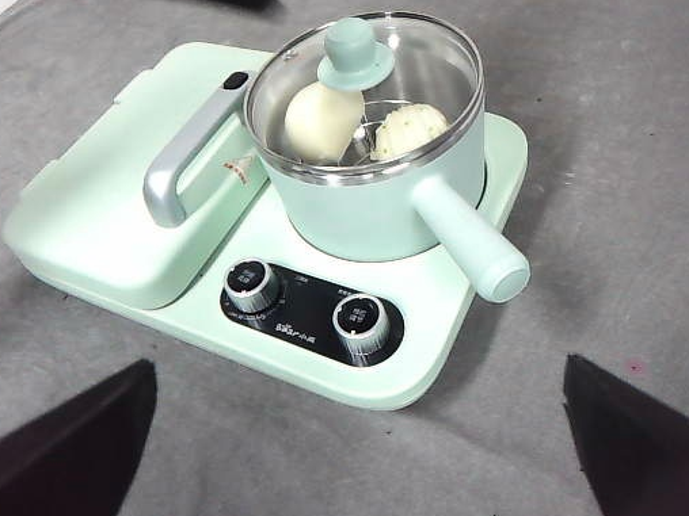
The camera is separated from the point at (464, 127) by thirty-six centimetres.
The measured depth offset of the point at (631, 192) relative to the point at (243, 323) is seven centimetres.
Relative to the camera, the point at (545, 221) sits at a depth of forty-eight centimetres.
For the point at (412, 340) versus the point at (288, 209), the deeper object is the point at (288, 209).
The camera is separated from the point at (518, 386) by forty centimetres.
